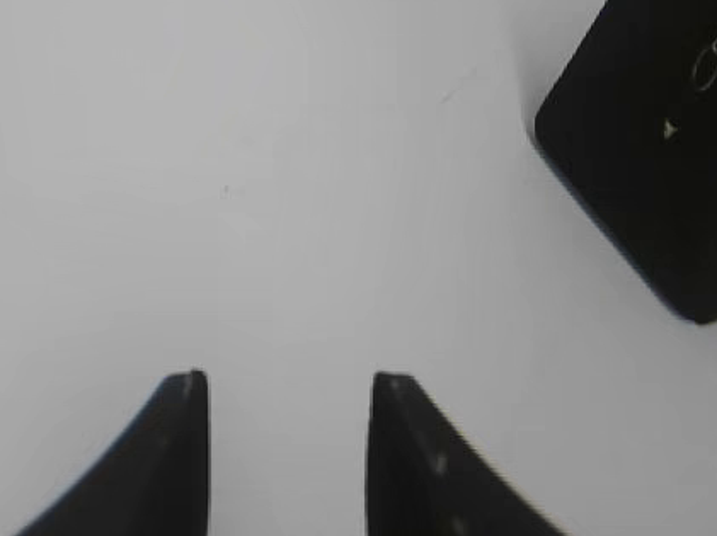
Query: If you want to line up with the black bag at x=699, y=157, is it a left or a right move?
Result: right
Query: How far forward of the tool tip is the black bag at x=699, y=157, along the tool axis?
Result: approx. 0.265m
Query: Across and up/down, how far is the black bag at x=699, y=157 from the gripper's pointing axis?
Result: right: 0.186m, down: 0.036m
